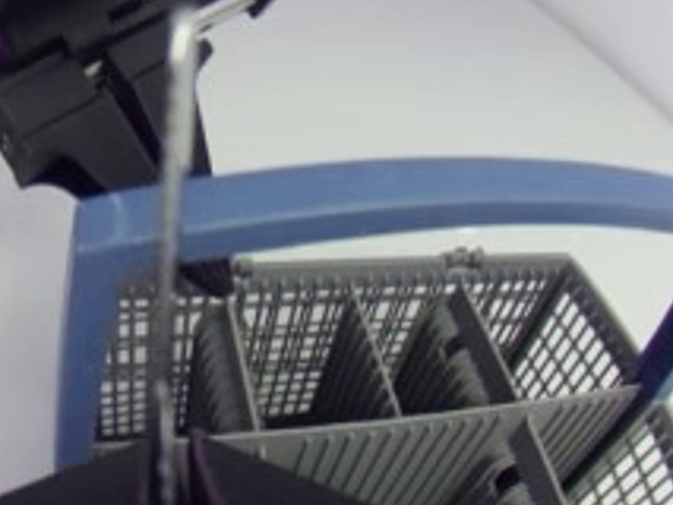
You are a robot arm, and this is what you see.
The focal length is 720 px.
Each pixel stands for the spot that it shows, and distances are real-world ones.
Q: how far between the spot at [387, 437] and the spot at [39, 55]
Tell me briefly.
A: Just about 16.3 cm.
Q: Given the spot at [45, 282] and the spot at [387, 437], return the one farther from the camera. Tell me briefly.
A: The spot at [45, 282].
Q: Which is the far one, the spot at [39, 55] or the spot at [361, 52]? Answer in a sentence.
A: The spot at [361, 52] lies farther out.
